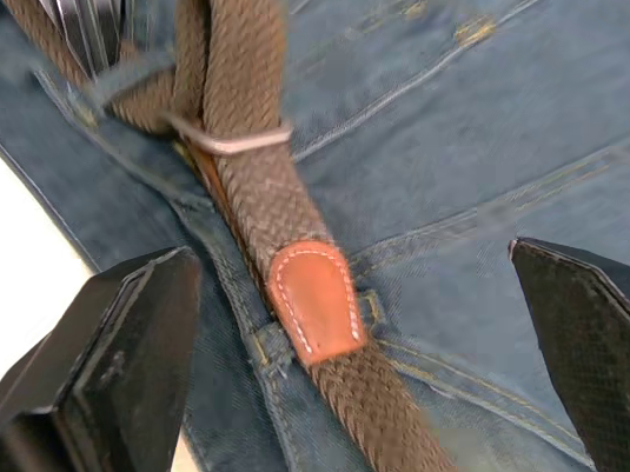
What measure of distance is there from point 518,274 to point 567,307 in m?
0.020

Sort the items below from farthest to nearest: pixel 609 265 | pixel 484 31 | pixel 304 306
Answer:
pixel 484 31 → pixel 304 306 → pixel 609 265

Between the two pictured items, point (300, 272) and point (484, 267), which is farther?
point (484, 267)

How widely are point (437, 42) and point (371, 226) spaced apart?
0.102 metres

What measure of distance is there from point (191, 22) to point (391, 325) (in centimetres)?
13.6

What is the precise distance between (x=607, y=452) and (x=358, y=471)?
10.4 cm

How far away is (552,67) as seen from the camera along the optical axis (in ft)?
0.757

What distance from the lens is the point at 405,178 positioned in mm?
207

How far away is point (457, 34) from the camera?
0.745ft

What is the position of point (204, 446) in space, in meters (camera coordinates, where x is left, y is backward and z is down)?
(0.039, -0.166, 0.074)

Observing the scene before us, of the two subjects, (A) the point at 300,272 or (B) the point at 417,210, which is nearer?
(A) the point at 300,272

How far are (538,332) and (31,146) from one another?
20.5 cm

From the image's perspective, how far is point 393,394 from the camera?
162mm

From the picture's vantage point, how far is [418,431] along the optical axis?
16.0cm

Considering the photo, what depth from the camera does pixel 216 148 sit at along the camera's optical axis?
0.156m

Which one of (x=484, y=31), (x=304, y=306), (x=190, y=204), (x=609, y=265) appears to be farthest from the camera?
(x=484, y=31)

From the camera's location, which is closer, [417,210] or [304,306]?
[304,306]

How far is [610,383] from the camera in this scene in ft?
0.228

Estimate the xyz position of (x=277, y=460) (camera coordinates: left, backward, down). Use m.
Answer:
(0.013, -0.166, 0.079)

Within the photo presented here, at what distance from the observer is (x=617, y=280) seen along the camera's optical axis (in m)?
0.071

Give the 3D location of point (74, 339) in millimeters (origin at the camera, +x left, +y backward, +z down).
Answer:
(33, -64, 14)

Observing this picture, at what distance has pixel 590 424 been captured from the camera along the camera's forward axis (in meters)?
0.076

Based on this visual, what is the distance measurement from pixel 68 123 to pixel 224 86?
0.089 meters
